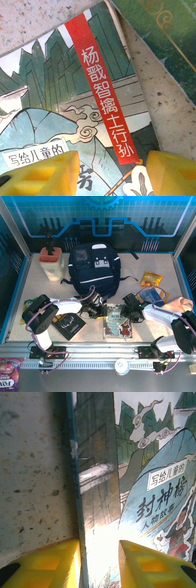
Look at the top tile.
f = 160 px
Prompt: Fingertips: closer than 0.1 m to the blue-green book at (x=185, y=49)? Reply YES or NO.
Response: YES.

